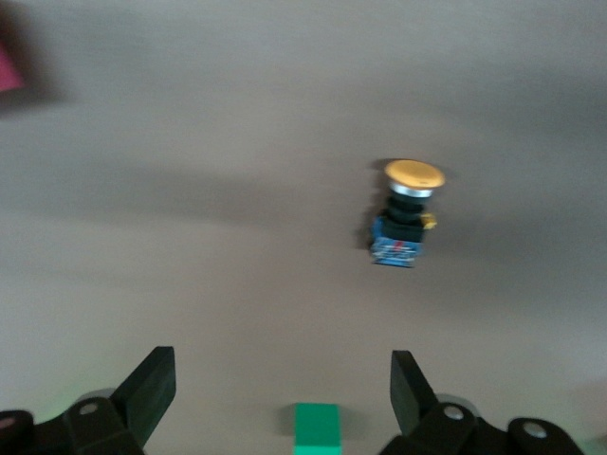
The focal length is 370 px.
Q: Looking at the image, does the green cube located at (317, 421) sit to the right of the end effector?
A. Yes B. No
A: A. Yes
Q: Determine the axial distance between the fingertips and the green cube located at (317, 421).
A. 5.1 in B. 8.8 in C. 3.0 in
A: B. 8.8 in
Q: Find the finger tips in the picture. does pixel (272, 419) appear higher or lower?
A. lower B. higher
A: A. lower
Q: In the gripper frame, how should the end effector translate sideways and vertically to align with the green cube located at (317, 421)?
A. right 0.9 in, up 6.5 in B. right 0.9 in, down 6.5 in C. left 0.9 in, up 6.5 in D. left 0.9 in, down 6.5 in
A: B. right 0.9 in, down 6.5 in
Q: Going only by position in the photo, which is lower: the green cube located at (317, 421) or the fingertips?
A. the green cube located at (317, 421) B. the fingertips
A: A. the green cube located at (317, 421)
